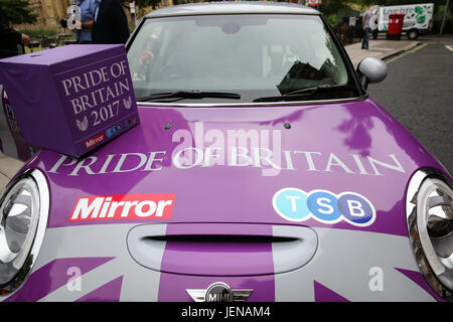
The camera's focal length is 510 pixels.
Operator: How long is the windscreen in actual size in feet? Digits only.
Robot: 3.8
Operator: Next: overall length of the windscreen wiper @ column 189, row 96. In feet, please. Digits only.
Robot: 1.7
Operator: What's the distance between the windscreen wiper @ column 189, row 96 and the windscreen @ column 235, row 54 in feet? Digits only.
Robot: 1.3
